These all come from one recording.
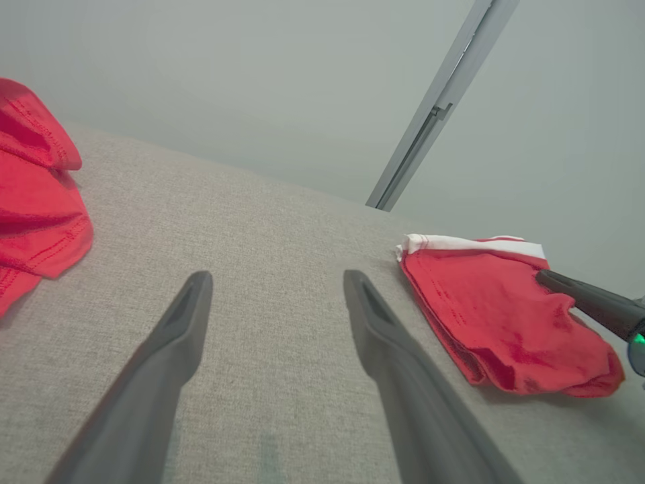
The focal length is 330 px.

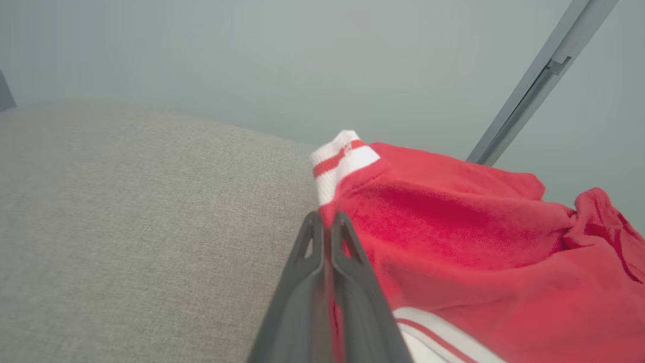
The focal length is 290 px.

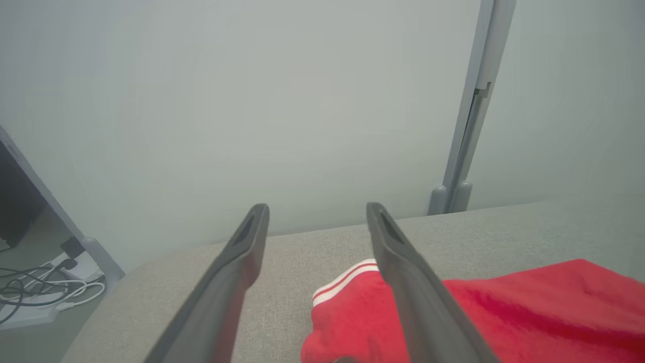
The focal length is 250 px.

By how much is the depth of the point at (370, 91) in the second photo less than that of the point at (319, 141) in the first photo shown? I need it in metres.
0.134

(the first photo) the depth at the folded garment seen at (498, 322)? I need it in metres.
0.260

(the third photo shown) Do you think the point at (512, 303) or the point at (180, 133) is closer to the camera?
point at (512, 303)

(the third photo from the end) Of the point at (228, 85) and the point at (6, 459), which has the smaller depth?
point at (6, 459)

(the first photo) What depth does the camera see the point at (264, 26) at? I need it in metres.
0.550

